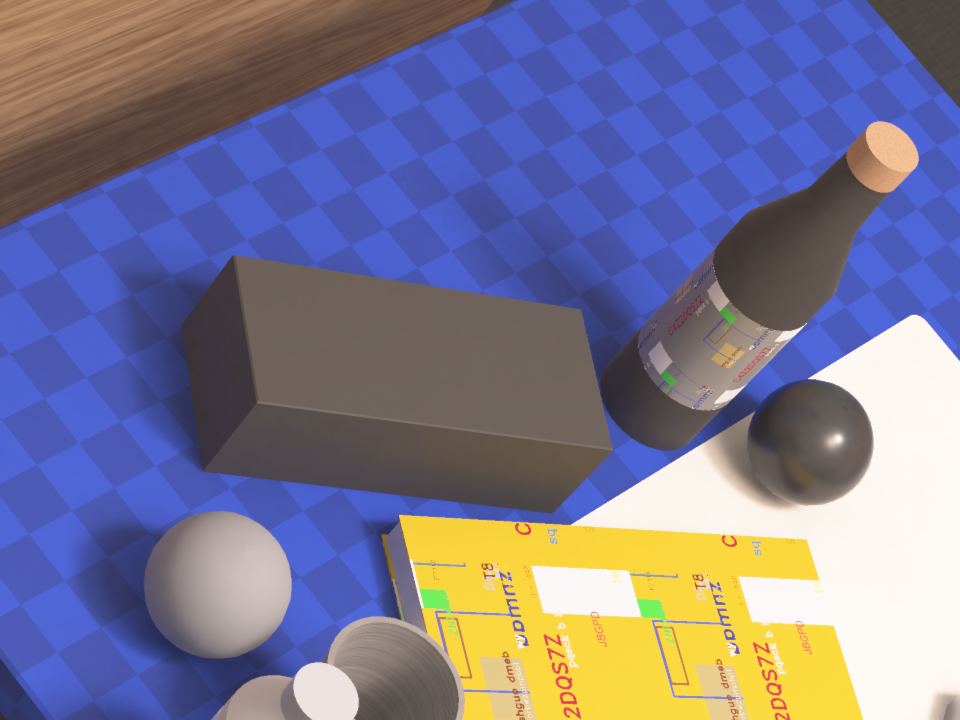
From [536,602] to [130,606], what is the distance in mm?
208

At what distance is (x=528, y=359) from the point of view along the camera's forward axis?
1582 mm

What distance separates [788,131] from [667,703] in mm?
449

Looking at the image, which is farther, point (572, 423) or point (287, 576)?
point (572, 423)

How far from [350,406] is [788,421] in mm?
269

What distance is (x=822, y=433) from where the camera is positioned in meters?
1.656

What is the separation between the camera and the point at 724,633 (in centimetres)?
160.2

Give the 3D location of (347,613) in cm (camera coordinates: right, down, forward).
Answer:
(-6.3, 12.0, 152.1)

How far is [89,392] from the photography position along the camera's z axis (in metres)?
1.520

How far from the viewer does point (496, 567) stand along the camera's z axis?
1554mm

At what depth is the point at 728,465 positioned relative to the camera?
5.574ft

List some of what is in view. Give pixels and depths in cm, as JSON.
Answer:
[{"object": "bottle", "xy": [749, 296], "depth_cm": 158.8}]

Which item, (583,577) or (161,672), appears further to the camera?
(583,577)

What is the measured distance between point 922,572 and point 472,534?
295mm

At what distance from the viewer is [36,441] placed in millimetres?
1489

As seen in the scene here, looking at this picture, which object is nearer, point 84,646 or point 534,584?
point 84,646

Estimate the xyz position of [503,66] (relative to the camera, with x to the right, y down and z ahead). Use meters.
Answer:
(0.013, -0.164, 1.791)

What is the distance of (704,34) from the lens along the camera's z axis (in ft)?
6.207
